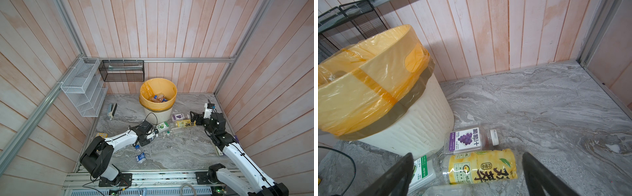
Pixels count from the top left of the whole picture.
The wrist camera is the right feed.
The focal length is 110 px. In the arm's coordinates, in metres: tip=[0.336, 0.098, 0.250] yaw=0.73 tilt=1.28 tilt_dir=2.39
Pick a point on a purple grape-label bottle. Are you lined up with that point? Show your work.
Purple grape-label bottle: pixel (465, 138)
Going straight down, the gripper lands at: (496, 193)
Error right in the picture ≈ -0.062 m
Error up in the picture ≈ 0.116 m
Picture right, in the arm's axes = (cos(yaw), sin(yaw)) = (cos(0.73), sin(0.73)) = (0.745, 0.667)
Picture up, in the arm's axes = (-sin(yaw), cos(yaw)) = (-0.667, 0.745)
Move = error right × picture right + error up × picture up = -0.062 × (0.745, 0.667) + 0.116 × (-0.667, 0.745) = (-0.124, 0.045) m
Goal = tip + move = (0.336, 0.098) + (-0.124, 0.045) = (0.212, 0.143) m
Distance to move = √((-0.124)² + 0.045²) = 0.132 m
Lined up (within 0.02 m)? 0.132 ≥ 0.02, so no
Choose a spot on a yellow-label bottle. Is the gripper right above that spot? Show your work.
Yellow-label bottle: pixel (481, 166)
Going straight down, the gripper lands at: (496, 193)
Error right in the picture ≈ -0.019 m
Error up in the picture ≈ 0.039 m
Picture right, in the arm's axes = (cos(yaw), sin(yaw)) = (cos(0.73), sin(0.73)) = (0.745, 0.667)
Picture up, in the arm's axes = (-sin(yaw), cos(yaw)) = (-0.667, 0.745)
Move = error right × picture right + error up × picture up = -0.019 × (0.745, 0.667) + 0.039 × (-0.667, 0.745) = (-0.040, 0.016) m
Goal = tip + move = (0.336, 0.098) + (-0.040, 0.016) = (0.296, 0.114) m
Distance to move = √((-0.040)² + 0.016²) = 0.043 m
Lined up (within 0.02 m)? 0.043 ≥ 0.02, so no
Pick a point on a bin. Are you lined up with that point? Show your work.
Bin: pixel (422, 122)
Going straight down, the gripper lands at: (496, 193)
Error right in the picture ≈ -0.137 m
Error up in the picture ≈ 0.117 m
Picture right, in the arm's axes = (cos(yaw), sin(yaw)) = (cos(0.73), sin(0.73)) = (0.745, 0.667)
Picture up, in the arm's axes = (-sin(yaw), cos(yaw)) = (-0.667, 0.745)
Move = error right × picture right + error up × picture up = -0.137 × (0.745, 0.667) + 0.117 × (-0.667, 0.745) = (-0.180, -0.004) m
Goal = tip + move = (0.336, 0.098) + (-0.180, -0.004) = (0.156, 0.094) m
Distance to move = √((-0.180)² + (-0.004)²) = 0.180 m
Lined up (within 0.02 m)? 0.180 ≥ 0.02, so no
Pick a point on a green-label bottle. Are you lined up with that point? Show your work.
Green-label bottle: pixel (420, 169)
Going straight down, the gripper lands at: (496, 193)
Error right in the picture ≈ -0.191 m
Error up in the picture ≈ 0.052 m
Picture right, in the arm's axes = (cos(yaw), sin(yaw)) = (cos(0.73), sin(0.73)) = (0.745, 0.667)
Picture up, in the arm's axes = (-sin(yaw), cos(yaw)) = (-0.667, 0.745)
Move = error right × picture right + error up × picture up = -0.191 × (0.745, 0.667) + 0.052 × (-0.667, 0.745) = (-0.177, -0.089) m
Goal = tip + move = (0.336, 0.098) + (-0.177, -0.089) = (0.159, 0.009) m
Distance to move = √((-0.177)² + (-0.089)²) = 0.198 m
Lined up (within 0.02 m)? 0.198 ≥ 0.02, so no
